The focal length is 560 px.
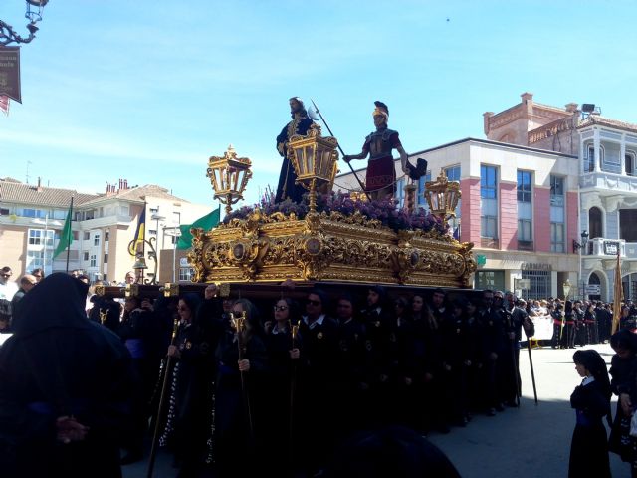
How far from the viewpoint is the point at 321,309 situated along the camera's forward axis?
575 centimetres

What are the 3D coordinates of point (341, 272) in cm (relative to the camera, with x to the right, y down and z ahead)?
(28, 40, 674)

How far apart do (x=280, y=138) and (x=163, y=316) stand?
3.41 meters

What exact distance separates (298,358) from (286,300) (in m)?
0.70

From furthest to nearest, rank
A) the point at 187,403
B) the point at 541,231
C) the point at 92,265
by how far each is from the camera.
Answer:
1. the point at 92,265
2. the point at 541,231
3. the point at 187,403

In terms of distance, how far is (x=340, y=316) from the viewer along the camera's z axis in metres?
5.84

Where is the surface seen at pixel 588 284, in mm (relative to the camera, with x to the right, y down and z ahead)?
(14787, 2478, 30562)

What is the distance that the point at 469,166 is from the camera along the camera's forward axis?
27.3 meters

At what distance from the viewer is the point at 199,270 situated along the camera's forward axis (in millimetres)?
7832

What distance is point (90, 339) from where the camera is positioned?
2922 millimetres

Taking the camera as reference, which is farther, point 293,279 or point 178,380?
point 293,279

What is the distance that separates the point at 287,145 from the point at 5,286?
4916 mm

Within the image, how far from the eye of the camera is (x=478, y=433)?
7141mm

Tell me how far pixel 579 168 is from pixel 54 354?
3214 centimetres

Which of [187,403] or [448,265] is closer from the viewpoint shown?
[187,403]

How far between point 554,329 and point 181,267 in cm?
1396

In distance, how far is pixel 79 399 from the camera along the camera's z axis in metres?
2.88

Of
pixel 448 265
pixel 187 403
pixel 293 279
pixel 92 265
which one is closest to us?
pixel 187 403

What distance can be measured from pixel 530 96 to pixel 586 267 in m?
11.1

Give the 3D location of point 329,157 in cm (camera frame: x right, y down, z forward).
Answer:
(14, -97, 671)

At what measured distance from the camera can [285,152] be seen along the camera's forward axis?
8.41 metres

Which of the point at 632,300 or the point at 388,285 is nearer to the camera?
the point at 388,285

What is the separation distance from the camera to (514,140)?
35.1 m
